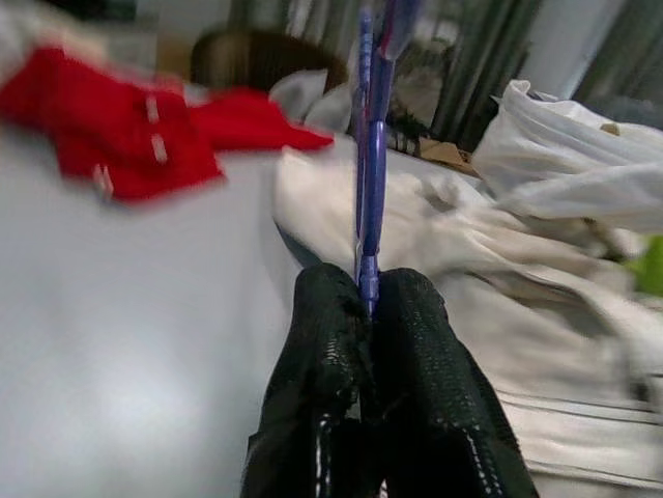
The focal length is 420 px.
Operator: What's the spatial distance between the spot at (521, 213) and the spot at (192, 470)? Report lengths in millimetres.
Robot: ~251 mm
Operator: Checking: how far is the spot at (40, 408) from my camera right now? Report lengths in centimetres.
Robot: 20.2 cm, roughly.
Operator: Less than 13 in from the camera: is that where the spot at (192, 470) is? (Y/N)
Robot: Y
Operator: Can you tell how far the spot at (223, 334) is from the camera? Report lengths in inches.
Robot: That's 10.8 in.
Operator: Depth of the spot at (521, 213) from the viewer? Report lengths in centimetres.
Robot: It's roughly 28.8 cm from the lens.
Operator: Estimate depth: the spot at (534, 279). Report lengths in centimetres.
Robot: Approximately 24.5 cm.
